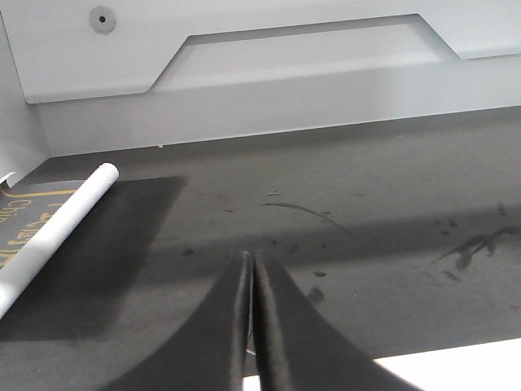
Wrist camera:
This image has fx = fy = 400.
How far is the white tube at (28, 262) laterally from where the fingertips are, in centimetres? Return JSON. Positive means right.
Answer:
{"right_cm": -24}
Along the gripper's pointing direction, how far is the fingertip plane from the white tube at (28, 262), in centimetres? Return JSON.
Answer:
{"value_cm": 28}
